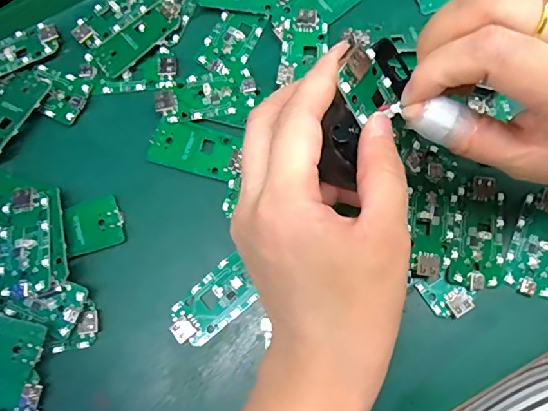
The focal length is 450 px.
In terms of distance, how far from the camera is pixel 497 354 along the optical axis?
0.251 meters

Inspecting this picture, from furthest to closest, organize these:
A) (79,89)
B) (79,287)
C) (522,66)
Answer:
1. (79,89)
2. (79,287)
3. (522,66)

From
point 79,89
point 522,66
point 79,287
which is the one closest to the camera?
point 522,66

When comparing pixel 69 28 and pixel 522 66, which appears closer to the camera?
pixel 522 66

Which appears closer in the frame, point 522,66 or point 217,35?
point 522,66

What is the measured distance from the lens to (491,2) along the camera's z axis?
0.151 meters

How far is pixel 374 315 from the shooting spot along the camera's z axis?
159mm

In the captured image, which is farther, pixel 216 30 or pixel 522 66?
pixel 216 30

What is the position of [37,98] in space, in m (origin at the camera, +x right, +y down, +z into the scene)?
(-0.154, -0.069, 0.299)

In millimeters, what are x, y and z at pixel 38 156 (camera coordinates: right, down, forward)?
(-152, -31, 297)

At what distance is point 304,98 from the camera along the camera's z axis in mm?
169

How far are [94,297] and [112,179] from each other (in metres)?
0.074

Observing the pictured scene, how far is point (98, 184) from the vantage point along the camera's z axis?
0.948 ft

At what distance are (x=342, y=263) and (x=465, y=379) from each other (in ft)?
0.509

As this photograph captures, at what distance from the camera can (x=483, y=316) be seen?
0.251 m

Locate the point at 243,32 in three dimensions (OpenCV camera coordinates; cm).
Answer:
(-2.0, -11.7, 30.4)

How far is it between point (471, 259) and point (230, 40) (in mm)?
208

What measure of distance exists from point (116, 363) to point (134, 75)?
18.3 centimetres

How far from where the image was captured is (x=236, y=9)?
0.303 m

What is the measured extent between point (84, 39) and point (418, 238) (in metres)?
0.254

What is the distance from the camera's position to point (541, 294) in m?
0.252

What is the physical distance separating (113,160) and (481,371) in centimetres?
25.9

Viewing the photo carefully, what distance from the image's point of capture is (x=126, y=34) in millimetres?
306
